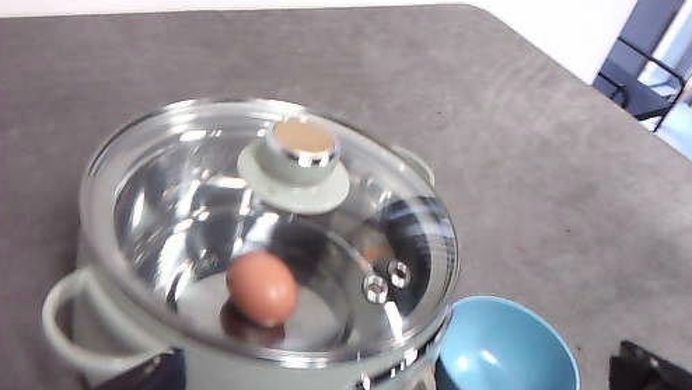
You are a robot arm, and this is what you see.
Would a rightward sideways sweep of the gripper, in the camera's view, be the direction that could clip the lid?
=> no
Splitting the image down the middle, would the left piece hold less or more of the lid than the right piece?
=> more
